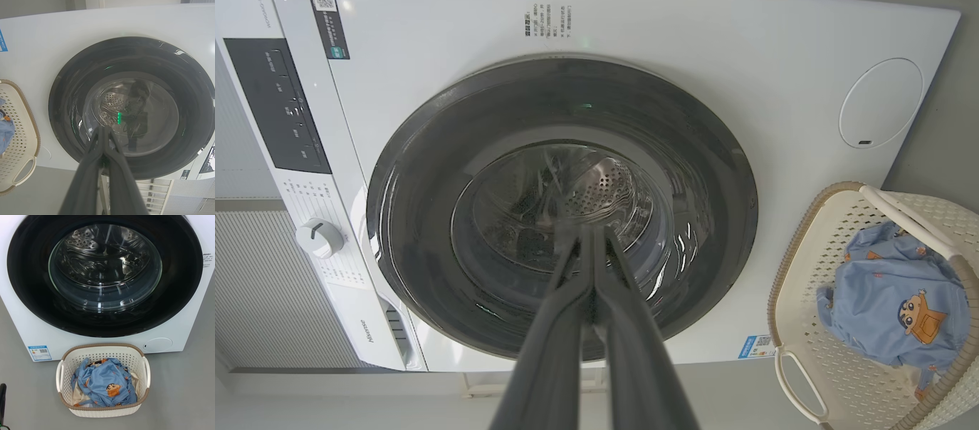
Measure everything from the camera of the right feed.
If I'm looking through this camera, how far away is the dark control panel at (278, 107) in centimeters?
36.5 centimetres
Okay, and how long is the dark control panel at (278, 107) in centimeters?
14.5 centimetres
